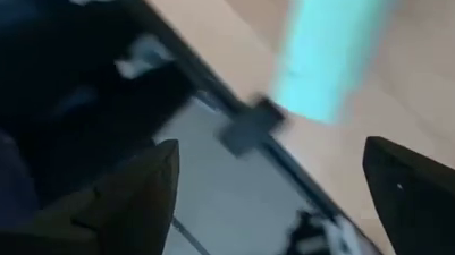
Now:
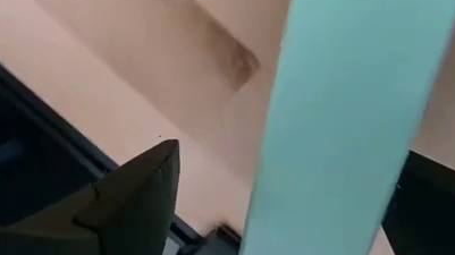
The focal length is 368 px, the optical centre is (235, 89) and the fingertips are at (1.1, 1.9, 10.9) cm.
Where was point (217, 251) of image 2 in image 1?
[259, 120]
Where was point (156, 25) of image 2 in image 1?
out of view
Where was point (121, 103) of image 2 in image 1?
[205, 1]
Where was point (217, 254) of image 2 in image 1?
[259, 123]
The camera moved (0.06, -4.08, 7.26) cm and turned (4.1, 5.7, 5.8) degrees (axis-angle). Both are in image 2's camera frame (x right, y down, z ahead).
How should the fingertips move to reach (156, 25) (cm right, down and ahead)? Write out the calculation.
In image 1: out of view, so can't triangulate
Depth ≈ 12.8 cm
Right of the camera = (x - centre x) · depth / focal length = (156 - 235) · 12.8 / 368 = -2.7 cm
Down from the camera = (y - centre y) · depth / focal length = (25 - 89) · 12.8 / 368 = -2.2 cm
Offset = (right, down, depth) - fingertips = (-2.7, -2.2, 12.8) - (1.1, 1.9, 10.9) = (-3.8, -4.1, 1.9) cm
Between the fingers? no
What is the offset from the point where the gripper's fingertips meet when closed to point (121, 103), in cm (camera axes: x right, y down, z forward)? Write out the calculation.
In image 1: (205, 1)
Lens distortion: small
Without the rotation = (205, 1) rotated by (-4.1, -5.7, -5.8) degrees = (161, 33)
Shift in y = 33 - 103 = -70 px
Pixels from centre = 33 - 89 = -56 px
Depth = (focal length · move down - pixels from centre · move ahead) / shift = (368 · (-4.08) - (-56) · 7.26) / (-70) = (-1501.44 - (-406.56)) / (-70) = -1094.88 / (-70) = 15.6 cm
Right of the camera = (x - centre x) · depth / focal length = (121 - 235) · 15.6 / 368 = -4.8 cm
Down from the camera = (y - centre y) · depth / focal length = (103 - 89) · 15.6 / 368 = 0.6 cm
Offset = (right, down, depth) - fingertips = (-4.8, 0.6, 15.6) - (1.1, 1.9, 10.9) = (-5.9, -1.3, 4.7) cm
Between the fingers? no
